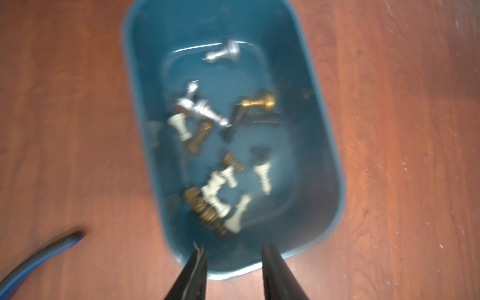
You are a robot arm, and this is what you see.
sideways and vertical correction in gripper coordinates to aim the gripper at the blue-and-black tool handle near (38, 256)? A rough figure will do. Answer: Left: 19 cm; down: 7 cm.
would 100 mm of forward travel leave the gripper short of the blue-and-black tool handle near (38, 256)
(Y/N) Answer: N.
